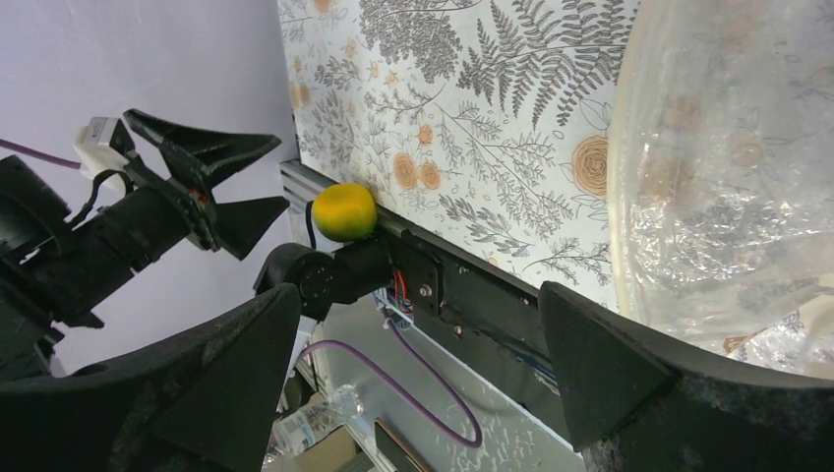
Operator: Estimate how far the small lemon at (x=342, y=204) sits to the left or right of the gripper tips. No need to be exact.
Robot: Around 9 cm to the left.
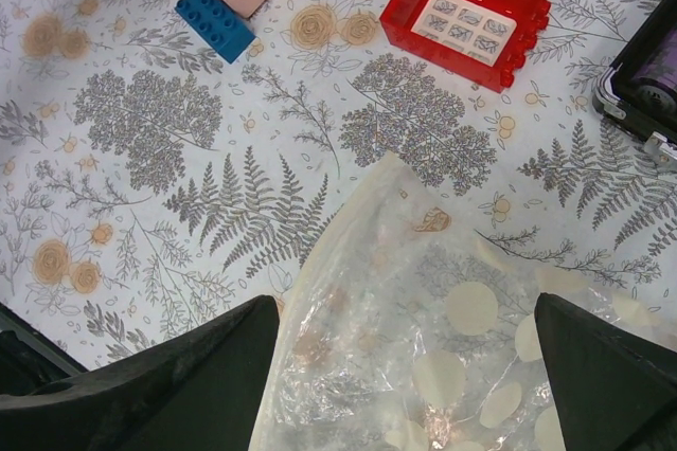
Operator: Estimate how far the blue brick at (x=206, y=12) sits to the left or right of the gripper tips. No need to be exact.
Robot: Around 16 cm to the left.
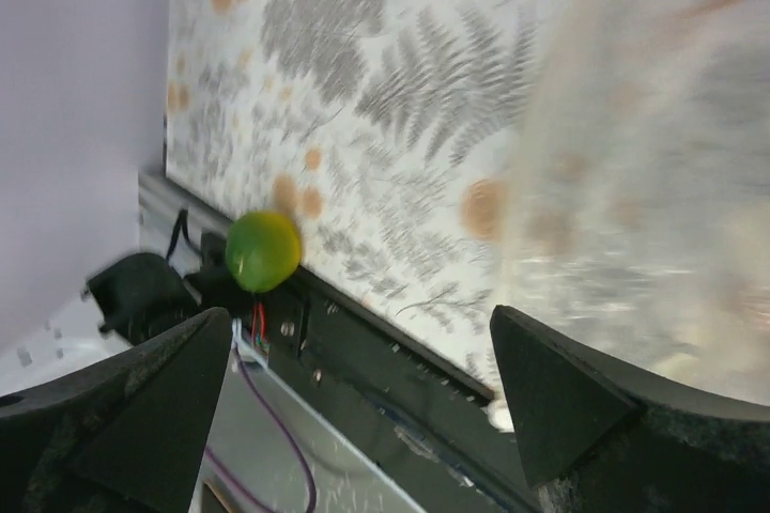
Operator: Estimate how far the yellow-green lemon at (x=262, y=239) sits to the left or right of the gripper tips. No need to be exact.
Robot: Around 9 cm to the left.
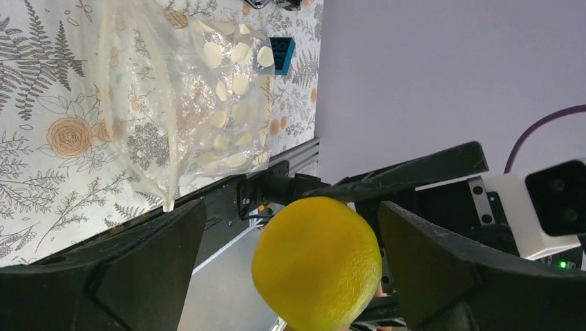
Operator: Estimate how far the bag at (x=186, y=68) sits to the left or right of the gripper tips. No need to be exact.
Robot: Around 11 cm to the left.
